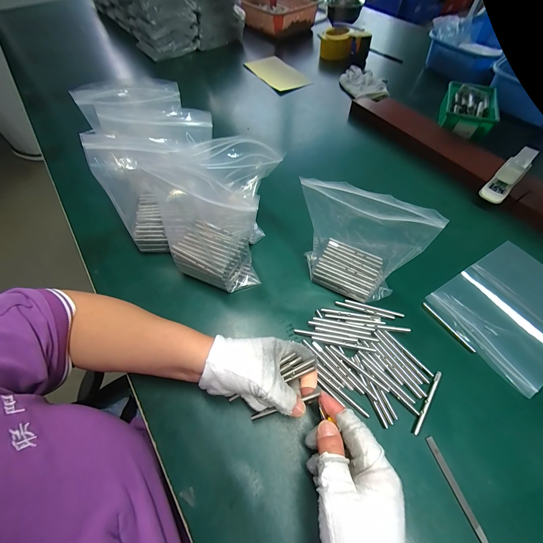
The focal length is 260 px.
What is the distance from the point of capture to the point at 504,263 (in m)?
0.39

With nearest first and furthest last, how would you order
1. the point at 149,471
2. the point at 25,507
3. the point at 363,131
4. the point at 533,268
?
the point at 25,507
the point at 149,471
the point at 533,268
the point at 363,131

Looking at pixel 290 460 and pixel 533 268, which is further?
pixel 533 268

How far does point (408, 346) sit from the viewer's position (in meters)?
0.33

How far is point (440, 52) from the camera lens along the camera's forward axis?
2.165ft

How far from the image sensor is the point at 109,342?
0.28 meters

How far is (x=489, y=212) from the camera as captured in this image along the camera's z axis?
45.2 cm

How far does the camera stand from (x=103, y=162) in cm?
32.4

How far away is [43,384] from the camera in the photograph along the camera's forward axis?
0.24 meters

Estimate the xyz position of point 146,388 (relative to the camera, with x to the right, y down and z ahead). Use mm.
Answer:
(-145, 136, 303)

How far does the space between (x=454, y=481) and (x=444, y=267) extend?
0.26m

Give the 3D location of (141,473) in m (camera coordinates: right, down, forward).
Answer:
(-0.118, 0.185, 0.237)

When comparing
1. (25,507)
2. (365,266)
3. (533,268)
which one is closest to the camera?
(25,507)

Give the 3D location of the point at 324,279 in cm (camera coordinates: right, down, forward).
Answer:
(7.4, 1.1, 36.2)

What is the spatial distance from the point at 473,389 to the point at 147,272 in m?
0.46

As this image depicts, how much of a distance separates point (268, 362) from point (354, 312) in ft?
0.50

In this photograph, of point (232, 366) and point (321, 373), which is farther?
point (321, 373)

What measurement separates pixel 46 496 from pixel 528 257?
62.3 centimetres

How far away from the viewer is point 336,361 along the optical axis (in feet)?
1.03

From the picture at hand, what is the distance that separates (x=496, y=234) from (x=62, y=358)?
623mm

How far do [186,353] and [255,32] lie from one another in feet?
3.10

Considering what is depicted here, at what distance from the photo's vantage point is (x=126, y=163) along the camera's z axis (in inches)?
13.16

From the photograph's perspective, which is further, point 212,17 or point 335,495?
point 212,17
